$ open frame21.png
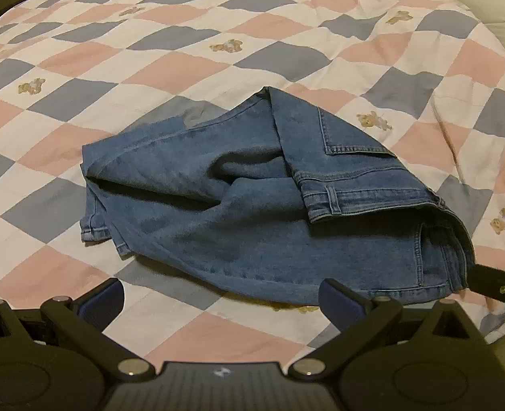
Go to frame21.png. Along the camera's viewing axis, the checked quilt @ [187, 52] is 23.5 in out.
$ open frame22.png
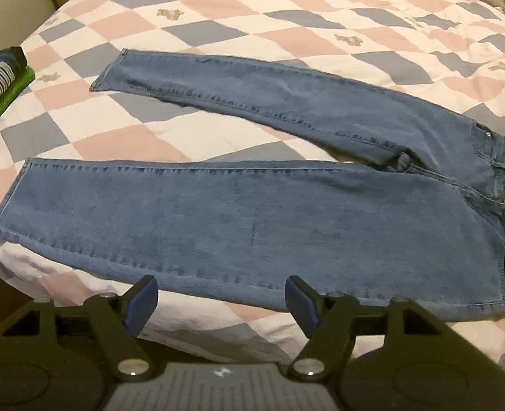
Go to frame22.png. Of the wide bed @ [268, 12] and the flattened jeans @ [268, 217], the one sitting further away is the wide bed.
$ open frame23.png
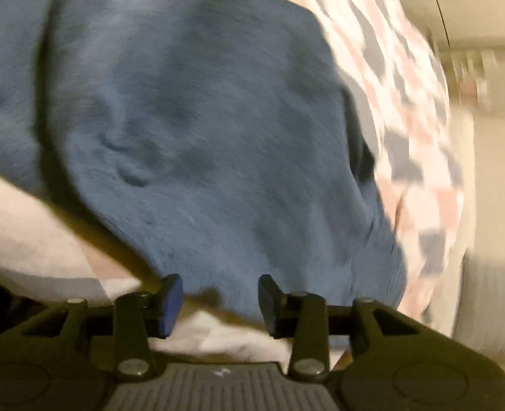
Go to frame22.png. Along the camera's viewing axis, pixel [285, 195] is 16.5 in out.
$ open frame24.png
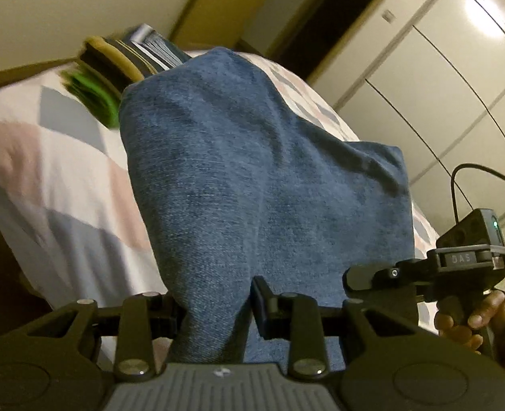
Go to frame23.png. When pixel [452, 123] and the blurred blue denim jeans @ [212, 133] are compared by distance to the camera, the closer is the blurred blue denim jeans @ [212, 133].
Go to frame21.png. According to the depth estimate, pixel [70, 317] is 3.0 in from the camera.
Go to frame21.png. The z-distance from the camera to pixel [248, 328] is 14.2 in.
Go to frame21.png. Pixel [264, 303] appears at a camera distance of 14.7 in.
